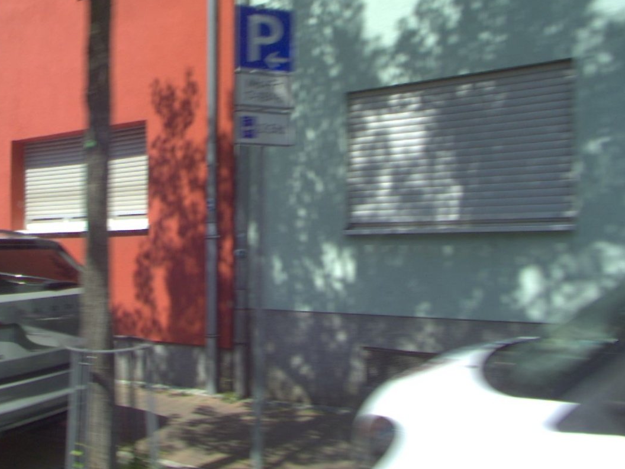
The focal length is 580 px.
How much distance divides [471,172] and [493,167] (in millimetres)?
167

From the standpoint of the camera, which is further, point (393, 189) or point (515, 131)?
point (393, 189)

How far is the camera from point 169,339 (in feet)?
20.4

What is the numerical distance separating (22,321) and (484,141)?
3.93 meters

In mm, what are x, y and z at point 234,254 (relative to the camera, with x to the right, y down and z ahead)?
(-818, 201, 5989)

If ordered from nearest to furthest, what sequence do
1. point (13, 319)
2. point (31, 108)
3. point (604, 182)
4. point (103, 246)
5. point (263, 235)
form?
point (103, 246) → point (13, 319) → point (604, 182) → point (263, 235) → point (31, 108)

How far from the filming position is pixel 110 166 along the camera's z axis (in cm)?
299

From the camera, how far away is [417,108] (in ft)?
17.9

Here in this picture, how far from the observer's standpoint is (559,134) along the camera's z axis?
5.05 meters

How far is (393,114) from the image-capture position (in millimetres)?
5532

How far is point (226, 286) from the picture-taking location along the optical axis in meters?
6.00

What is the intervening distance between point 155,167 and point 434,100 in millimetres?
2976

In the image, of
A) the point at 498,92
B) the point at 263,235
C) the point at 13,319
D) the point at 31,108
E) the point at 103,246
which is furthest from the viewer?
the point at 31,108

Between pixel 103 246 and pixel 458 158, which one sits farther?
pixel 458 158

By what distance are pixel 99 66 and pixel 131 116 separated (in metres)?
3.72

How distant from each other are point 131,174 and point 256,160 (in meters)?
1.78

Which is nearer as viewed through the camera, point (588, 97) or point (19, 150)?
point (588, 97)

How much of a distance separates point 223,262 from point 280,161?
1166 millimetres

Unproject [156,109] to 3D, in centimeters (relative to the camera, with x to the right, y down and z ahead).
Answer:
(-175, -136, 639)

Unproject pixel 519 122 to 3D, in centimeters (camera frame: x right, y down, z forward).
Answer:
(167, -88, 517)

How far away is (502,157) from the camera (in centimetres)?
520

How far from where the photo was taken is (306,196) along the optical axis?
5782 mm

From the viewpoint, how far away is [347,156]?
5654 millimetres
